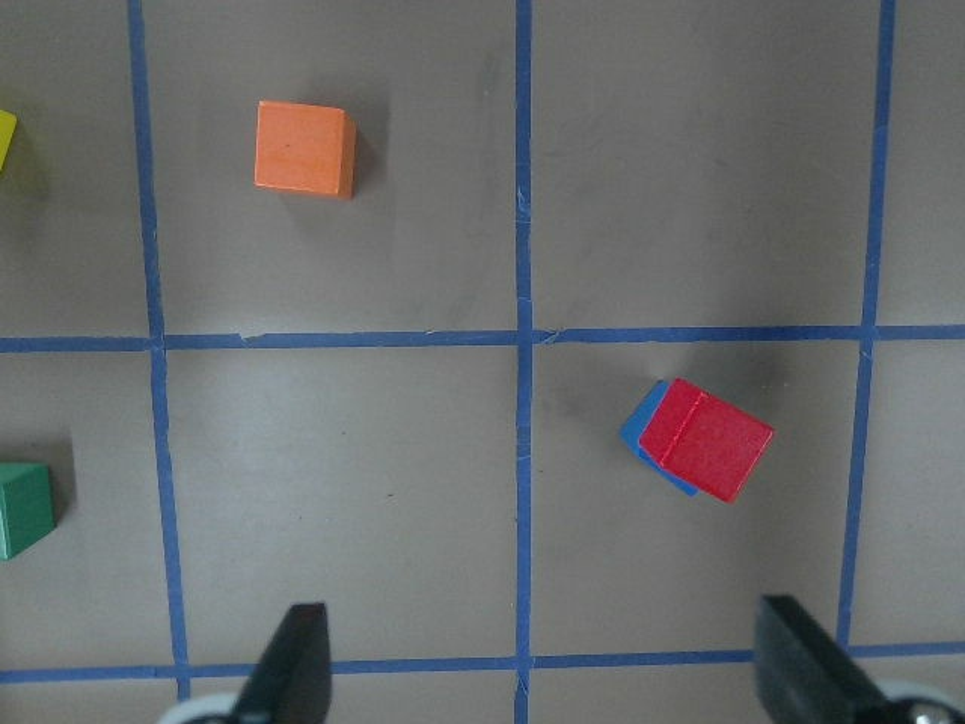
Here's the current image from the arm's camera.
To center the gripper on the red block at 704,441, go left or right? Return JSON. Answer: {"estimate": "right"}
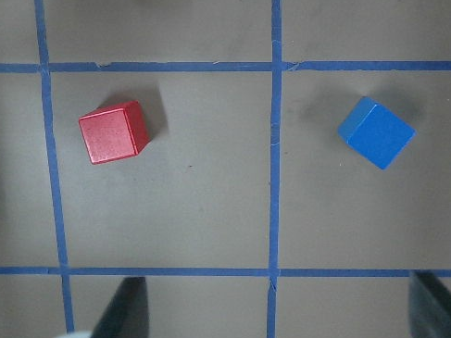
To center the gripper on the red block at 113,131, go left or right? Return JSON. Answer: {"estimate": "left"}
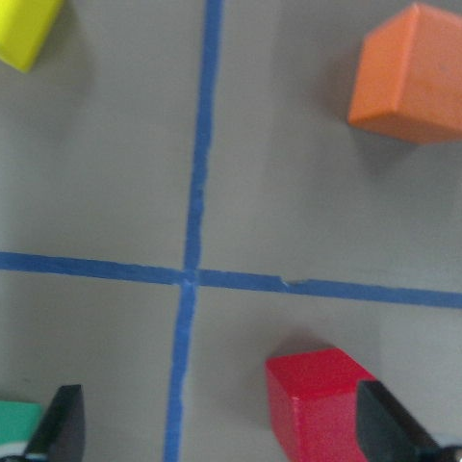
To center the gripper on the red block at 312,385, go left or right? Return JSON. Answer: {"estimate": "right"}
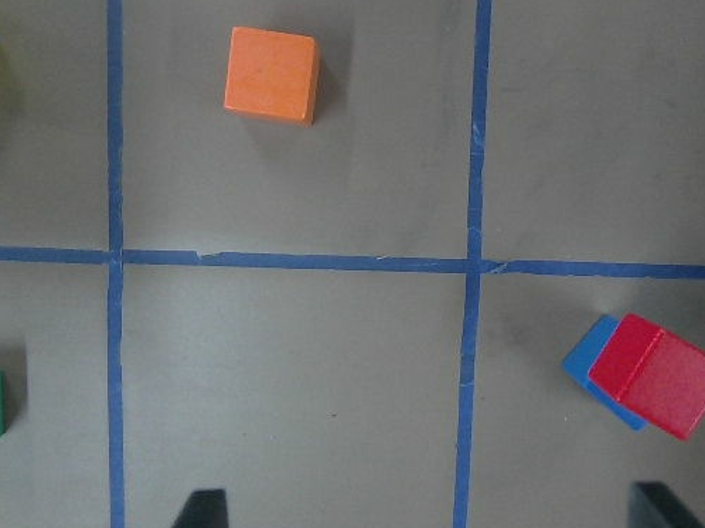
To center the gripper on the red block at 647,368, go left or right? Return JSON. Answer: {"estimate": "right"}
